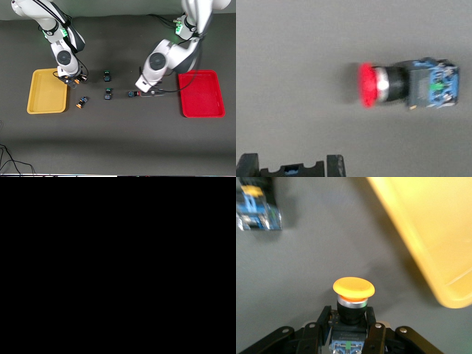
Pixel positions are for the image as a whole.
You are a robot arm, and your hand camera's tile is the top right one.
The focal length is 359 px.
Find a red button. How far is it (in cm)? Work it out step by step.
Position in the image: (409, 85)
Opposite edges: (358, 87), (459, 80)
Size in pixels = √((459 - 358)² + (87 - 80)²) = 101 px
True size ≈ 8.3 cm
Depth = focal length · true size / size in pixels = 359 · 8.3 / 101 = 29.5 cm
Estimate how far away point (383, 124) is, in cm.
33.1
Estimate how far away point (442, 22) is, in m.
0.308
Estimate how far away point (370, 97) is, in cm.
29.0
